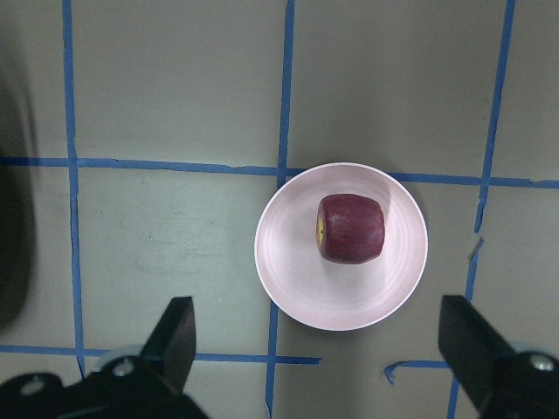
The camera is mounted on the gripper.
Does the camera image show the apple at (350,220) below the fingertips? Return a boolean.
False
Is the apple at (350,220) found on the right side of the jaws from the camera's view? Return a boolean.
True
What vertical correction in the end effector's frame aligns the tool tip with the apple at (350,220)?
0.023 metres down
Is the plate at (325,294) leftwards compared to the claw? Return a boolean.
False
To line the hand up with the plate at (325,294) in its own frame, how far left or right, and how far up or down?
0.028 metres right, then 0.131 metres down
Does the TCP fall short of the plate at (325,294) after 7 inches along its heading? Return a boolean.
True
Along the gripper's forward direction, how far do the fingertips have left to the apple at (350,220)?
Approx. 0.243 metres
